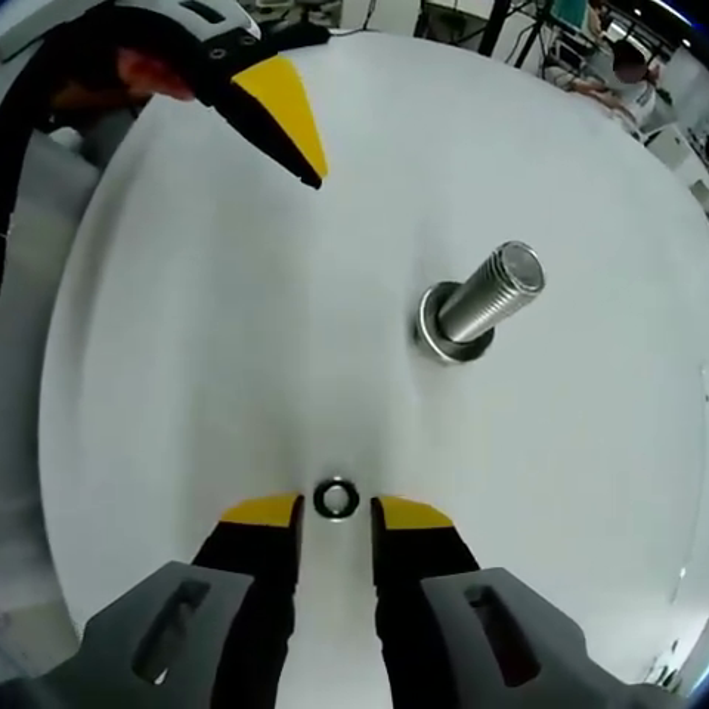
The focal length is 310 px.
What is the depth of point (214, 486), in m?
0.125
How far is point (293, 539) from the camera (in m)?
0.077
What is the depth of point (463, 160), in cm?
16.9
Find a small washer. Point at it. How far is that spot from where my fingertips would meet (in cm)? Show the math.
Where the fingertips would meet: pixel (332, 505), depth ≈ 12.5 cm
Small washer: pixel (336, 499), depth ≈ 12.5 cm
Ahead = object depth - fingertip depth = 12.5 - 12.5 = 0.0 cm
Right of the fingertips ≈ 0.1 cm
Down from the fingertips ≈ -0.3 cm
Distance = sqrt(ahead^2 + right^2 + down^2) = sqrt(0.0^2 + 0.1^2 + (-0.3)^2) = 0.3 cm
